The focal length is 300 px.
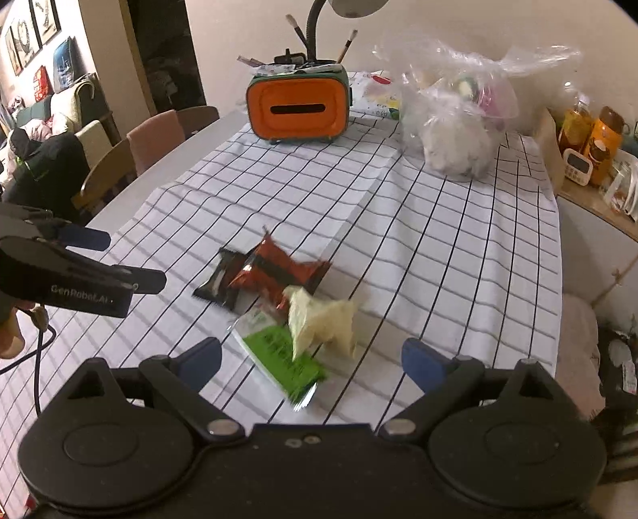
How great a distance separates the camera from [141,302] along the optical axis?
13.70 inches

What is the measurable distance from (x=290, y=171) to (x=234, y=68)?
29.62 inches

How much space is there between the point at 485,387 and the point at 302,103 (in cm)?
53.2

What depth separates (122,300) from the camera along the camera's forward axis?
0.442 ft

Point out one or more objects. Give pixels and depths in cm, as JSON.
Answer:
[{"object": "green packet", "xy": [285, 360], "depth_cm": 28.0}]

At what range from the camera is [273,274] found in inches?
12.19

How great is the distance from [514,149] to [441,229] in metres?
0.384

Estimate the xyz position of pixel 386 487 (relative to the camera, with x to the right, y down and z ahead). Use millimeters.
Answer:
(12, 39, 39)

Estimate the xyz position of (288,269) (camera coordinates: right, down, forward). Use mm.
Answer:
(-32, 11, 312)

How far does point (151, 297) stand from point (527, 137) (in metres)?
0.909

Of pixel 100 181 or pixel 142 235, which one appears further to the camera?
pixel 100 181

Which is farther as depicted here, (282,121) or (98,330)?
(282,121)

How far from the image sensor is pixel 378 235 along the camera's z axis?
401 mm

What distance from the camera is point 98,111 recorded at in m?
1.383

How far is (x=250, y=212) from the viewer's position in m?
0.440

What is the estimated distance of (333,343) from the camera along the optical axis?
28.5 centimetres

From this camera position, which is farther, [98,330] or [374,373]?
[98,330]

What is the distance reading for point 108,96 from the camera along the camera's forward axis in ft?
4.573
